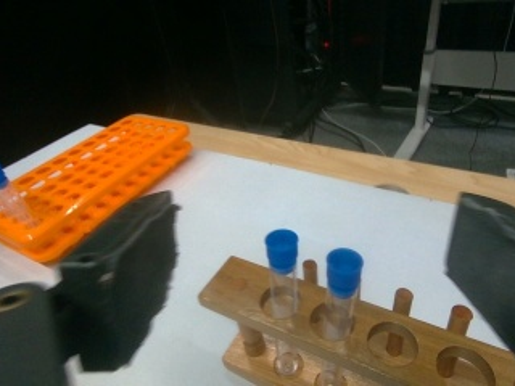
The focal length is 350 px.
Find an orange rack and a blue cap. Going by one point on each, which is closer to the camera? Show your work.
Orange rack: pixel (79, 187), depth ≈ 38.1 cm
Blue cap: pixel (343, 259), depth ≈ 15.6 cm
Compare the depths: 15.6 < 38.1
Answer: blue cap
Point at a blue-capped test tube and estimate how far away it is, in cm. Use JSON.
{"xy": [282, 238], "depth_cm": 17.2}
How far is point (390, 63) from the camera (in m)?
2.00
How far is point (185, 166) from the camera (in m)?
0.48
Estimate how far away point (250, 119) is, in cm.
170.0
